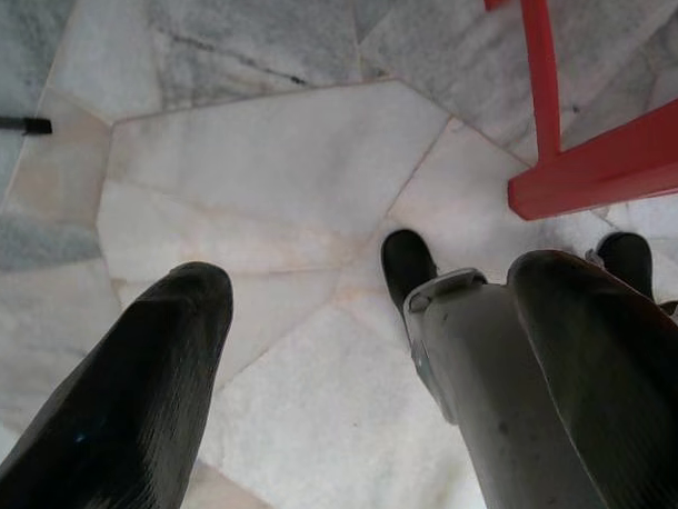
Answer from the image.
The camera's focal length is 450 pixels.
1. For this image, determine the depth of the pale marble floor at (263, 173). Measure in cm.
63.3
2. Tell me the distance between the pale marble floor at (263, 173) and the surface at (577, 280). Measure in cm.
58.4
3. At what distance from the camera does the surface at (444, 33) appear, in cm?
59.9
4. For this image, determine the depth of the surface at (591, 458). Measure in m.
0.076
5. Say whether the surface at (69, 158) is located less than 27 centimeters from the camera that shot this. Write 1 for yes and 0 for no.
0
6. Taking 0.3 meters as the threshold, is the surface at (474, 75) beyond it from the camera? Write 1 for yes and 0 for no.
1
